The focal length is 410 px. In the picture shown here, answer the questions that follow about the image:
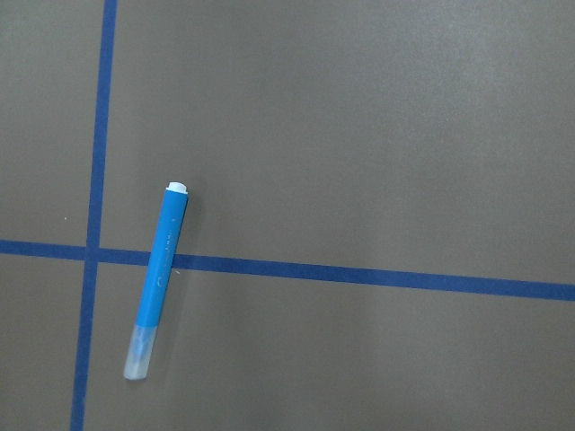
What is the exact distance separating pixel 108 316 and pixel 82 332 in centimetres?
2.3

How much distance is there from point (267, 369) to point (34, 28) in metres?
0.304

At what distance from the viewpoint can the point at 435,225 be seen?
0.265 meters

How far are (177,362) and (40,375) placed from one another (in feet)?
0.338

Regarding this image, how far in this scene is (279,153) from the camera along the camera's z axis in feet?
0.922

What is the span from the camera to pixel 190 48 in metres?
0.294

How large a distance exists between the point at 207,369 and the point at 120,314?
0.072m

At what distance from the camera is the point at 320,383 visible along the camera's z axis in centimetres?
26.9

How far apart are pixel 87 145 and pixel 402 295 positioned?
0.244m

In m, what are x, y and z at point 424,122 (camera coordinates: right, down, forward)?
(0.089, -0.060, 0.269)

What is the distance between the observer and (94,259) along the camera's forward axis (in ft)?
0.966

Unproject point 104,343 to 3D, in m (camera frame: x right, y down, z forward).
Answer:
(-0.128, 0.091, 0.290)

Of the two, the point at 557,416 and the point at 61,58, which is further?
the point at 61,58

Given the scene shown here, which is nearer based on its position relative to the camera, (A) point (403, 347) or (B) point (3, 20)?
(A) point (403, 347)

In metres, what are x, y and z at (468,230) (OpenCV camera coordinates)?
(0.114, 0.010, 0.262)

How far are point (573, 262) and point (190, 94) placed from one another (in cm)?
27.2

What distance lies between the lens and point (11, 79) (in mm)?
311

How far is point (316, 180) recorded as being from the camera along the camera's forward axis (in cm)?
27.7

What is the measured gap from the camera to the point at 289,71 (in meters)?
0.283

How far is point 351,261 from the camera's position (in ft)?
0.889
